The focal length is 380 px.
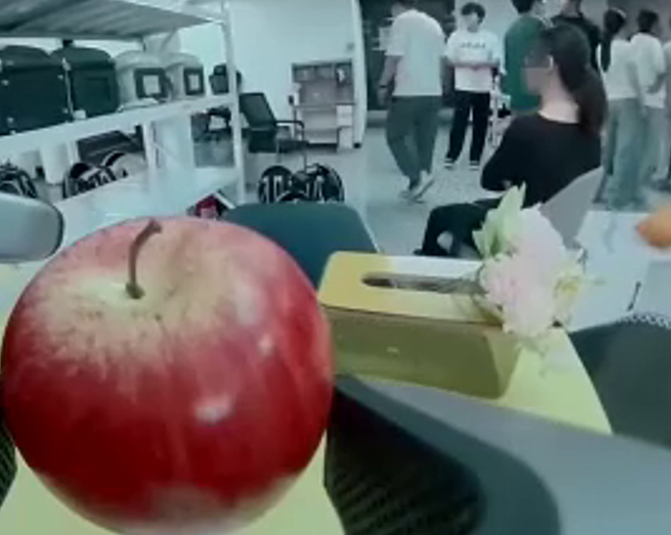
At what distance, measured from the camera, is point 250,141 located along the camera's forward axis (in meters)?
3.57

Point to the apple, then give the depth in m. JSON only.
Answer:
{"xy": [169, 362], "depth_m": 0.061}

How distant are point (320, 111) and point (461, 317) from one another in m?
5.23

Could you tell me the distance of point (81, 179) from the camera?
5.807ft

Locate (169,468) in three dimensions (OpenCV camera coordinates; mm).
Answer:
(-27, 38, 63)

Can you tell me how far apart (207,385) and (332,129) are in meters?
5.53

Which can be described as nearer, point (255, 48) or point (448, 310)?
point (448, 310)

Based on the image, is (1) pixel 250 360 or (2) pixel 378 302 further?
(2) pixel 378 302

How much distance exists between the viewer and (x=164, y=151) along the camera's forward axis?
212.1 cm

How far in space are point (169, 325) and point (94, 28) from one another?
1.88m

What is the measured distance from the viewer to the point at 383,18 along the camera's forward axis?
5.21 m

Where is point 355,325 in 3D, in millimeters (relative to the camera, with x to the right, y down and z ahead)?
(21, 58, 407)

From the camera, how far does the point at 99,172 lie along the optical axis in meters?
1.81

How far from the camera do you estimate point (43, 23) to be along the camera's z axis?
0.96 metres

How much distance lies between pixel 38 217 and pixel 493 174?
4.658ft

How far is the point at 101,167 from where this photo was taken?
6.159 ft

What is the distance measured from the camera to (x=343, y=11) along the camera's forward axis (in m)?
4.61

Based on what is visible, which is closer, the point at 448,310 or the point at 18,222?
the point at 18,222
